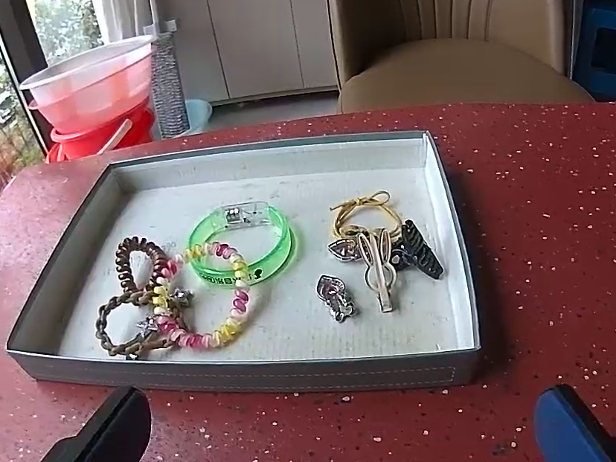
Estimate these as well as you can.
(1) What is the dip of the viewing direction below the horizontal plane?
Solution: 41 degrees.
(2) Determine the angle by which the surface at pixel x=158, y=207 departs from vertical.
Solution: 89 degrees.
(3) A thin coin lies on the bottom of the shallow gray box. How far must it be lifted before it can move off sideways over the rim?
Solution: 3.1 cm.
